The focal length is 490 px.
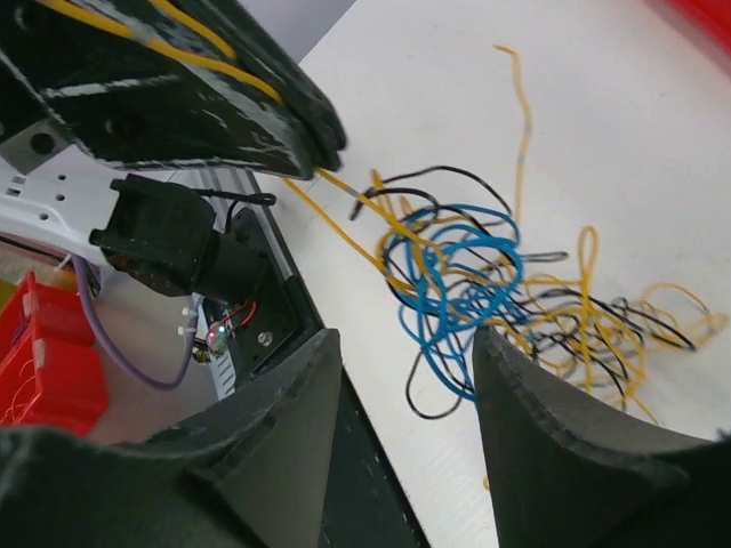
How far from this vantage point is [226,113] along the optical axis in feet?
0.372

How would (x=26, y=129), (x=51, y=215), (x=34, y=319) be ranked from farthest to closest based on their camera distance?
1. (x=34, y=319)
2. (x=51, y=215)
3. (x=26, y=129)

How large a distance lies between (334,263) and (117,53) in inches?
13.34

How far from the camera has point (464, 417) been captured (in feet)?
1.047

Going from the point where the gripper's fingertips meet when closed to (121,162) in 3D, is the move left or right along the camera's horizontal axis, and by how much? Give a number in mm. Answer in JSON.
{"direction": "left", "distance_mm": 85}

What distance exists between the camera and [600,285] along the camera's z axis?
0.295 metres

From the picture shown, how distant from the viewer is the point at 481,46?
0.445 metres

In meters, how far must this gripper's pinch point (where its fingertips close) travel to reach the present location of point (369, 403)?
0.237

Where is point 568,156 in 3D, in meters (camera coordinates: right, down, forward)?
(0.146, -0.084, 0.344)

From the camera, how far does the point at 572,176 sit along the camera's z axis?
336 millimetres

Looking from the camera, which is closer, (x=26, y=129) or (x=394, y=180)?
(x=26, y=129)

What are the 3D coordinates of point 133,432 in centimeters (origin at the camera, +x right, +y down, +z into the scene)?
(-25.2, 17.3, 56.0)

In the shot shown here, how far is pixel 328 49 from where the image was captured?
0.611 m

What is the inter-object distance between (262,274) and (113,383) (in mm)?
275

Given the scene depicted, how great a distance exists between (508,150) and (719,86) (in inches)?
5.66

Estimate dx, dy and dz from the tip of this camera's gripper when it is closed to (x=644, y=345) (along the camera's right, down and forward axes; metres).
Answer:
(0.146, 0.022, 0.118)

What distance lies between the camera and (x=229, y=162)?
130mm

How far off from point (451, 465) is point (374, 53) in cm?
43.9

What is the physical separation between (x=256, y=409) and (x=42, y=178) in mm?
407

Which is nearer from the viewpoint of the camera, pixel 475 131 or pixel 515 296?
pixel 515 296

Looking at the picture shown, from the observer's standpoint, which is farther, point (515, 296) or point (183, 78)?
point (515, 296)

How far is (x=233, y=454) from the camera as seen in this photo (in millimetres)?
63

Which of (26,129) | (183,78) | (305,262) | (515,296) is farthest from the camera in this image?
(305,262)

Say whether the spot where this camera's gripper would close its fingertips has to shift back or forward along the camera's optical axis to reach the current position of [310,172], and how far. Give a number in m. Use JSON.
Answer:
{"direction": "back", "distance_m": 0.034}

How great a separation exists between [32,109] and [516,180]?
0.982 feet

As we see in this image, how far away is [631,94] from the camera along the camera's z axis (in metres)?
0.332

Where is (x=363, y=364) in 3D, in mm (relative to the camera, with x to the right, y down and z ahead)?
(-1, 71, 389)
